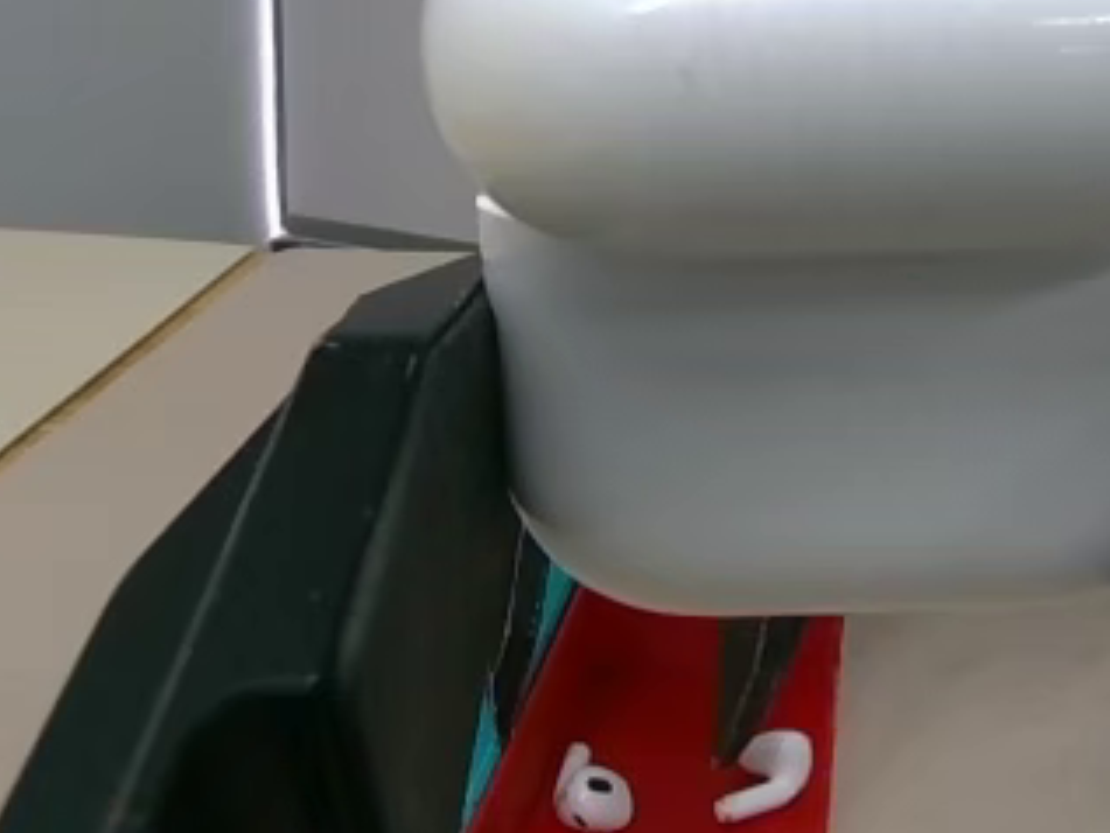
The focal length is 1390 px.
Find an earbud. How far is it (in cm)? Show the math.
Location: (775, 757)
Opposite edges: (749, 816), (793, 728)
Apparent size = √((793 - 749)² + (816 - 728)²) = 98 px
True size ≈ 2.2 cm
Distance = focal length × true size / apparent size = 1390 × 2.2 / 98 = 31.2 cm
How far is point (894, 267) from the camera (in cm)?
8.5
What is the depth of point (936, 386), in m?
0.087
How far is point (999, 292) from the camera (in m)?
0.085
